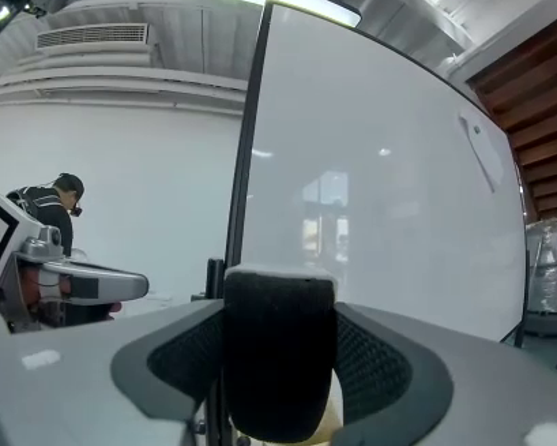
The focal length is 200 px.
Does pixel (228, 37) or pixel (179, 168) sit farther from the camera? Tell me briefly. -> Of pixel (228, 37) and pixel (179, 168), the more distant from the viewpoint is pixel (179, 168).
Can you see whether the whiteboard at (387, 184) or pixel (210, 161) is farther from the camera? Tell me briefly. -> Depth comparison of the whiteboard at (387, 184) and pixel (210, 161): the farther is pixel (210, 161).
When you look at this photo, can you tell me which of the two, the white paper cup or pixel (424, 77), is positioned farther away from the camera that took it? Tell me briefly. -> I can't answer that: there isn't a white paper cup in the photo.
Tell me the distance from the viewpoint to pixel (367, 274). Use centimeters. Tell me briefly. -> The distance from the camera to pixel (367, 274) is 31.4 centimeters.
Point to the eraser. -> (279, 355)
